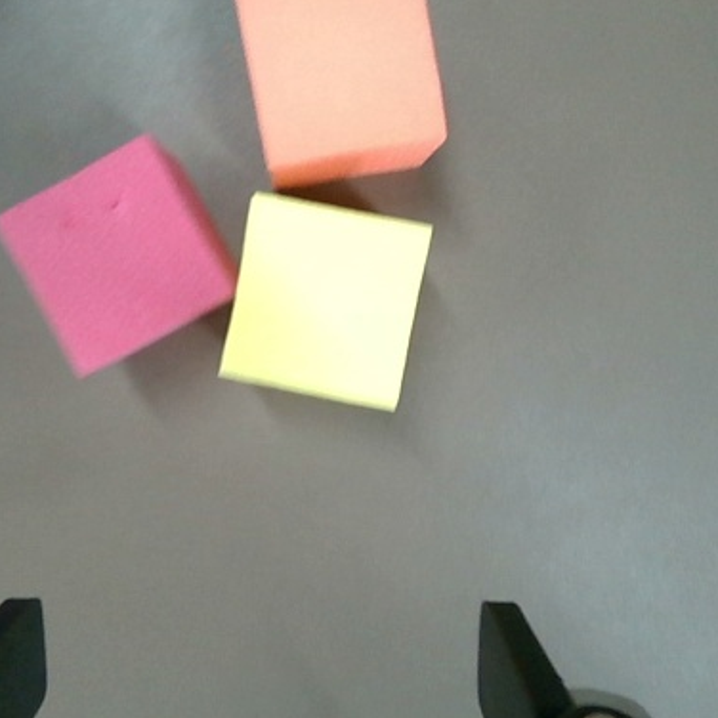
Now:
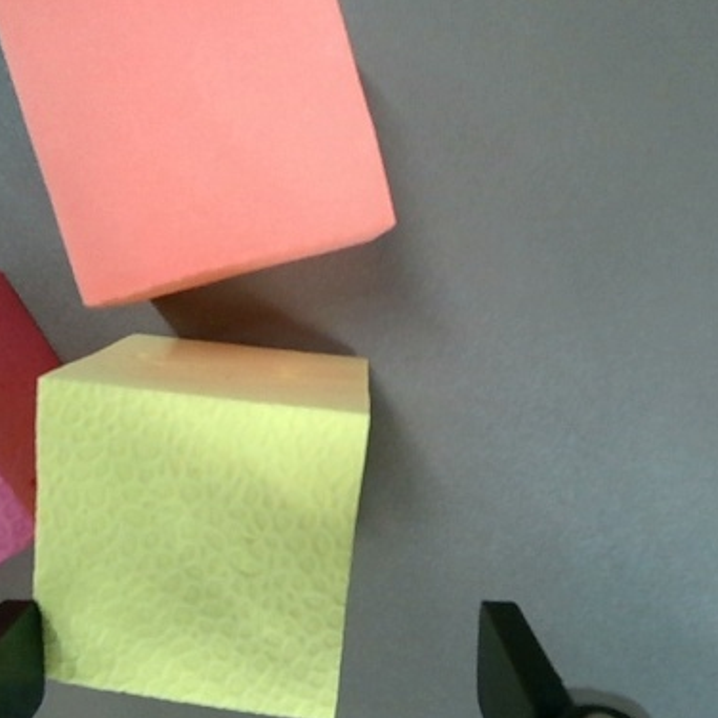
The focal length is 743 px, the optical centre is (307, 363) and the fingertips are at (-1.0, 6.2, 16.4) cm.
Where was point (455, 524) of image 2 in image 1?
[467, 350]
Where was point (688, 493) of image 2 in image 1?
[610, 352]
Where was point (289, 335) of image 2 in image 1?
[381, 212]
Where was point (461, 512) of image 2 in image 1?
[471, 343]
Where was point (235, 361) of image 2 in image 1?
[355, 211]
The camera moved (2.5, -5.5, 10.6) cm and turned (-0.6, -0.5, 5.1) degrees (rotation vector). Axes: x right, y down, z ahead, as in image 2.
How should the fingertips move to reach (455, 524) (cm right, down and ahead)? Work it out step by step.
Same point in image 1: (467, 350)
Lens distortion: small
With the camera's turn undone = (467, 350) rotated by (0.6, 0.5, -5.1) degrees = (472, 328)
Shift in y = 328 - 524 = -196 px
Pixels from centre = 328 - 363 = -35 px
Depth = (focal length · move down - pixels from centre · move ahead) / shift = (743 · (-5.5) - (-35) · 10.6) / (-196) = (-4086.5 - (-371)) / (-196) = -3715.5 / (-196) = 19.0 cm
Right of the camera = (x - centre x) · depth / focal length = (455 - 307) · 19.0 / 743 = 3.8 cm
Down from the camera = (y - centre y) · depth / focal length = (524 - 363) · 19.0 / 743 = 4.1 cm
Offset = (right, down, depth) - fingertips = (3.8, 4.1, 19.0) - (-1.0, 6.2, 16.4) = (4.8, -2.1, 2.6) cm
Would the fingertips close on that exact spot? no
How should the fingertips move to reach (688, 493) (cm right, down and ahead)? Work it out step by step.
Same point in image 1: (610, 352)
Lens distortion: small
With the camera's turn undone = (610, 352) rotated by (0.6, 0.5, -5.1) degrees = (615, 317)
Shift in y = 317 - 493 = -176 px
Pixels from centre = 317 - 363 = -46 px
Depth = (focal length · move down - pixels from centre · move ahead) / shift = (743 · (-5.5) - (-46) · 10.6) / (-176) = (-4086.5 - (-487.6)) / (-176) = -3598.9 / (-176) = 20.4 cm
Right of the camera = (x - centre x) · depth / focal length = (688 - 307) · 20.4 / 743 = 10.5 cm
Down from the camera = (y - centre y) · depth / focal length = (493 - 363) · 20.4 / 743 = 3.6 cm
Offset = (right, down, depth) - fingertips = (10.5, 3.6, 20.4) - (-1.0, 6.2, 16.4) = (11.5, -2.6, 4.0) cm
Would the fingertips close on that exact spot? no
